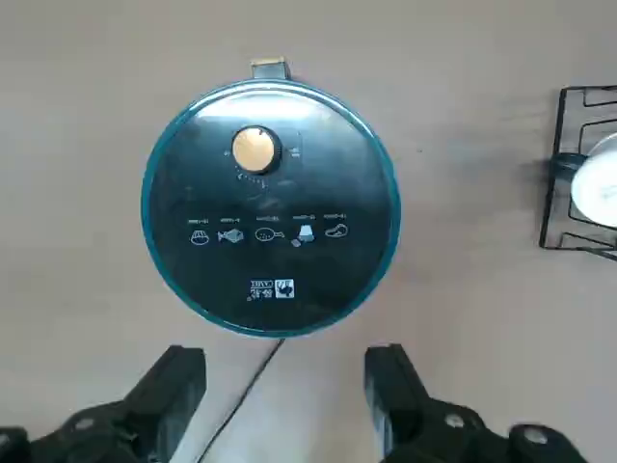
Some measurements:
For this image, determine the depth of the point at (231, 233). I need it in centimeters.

30.1

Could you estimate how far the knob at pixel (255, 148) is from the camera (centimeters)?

26.6

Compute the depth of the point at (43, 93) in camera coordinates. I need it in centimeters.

53.9

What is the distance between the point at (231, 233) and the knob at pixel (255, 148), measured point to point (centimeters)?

7.5

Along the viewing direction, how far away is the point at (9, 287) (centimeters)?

60.6

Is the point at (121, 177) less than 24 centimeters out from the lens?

No

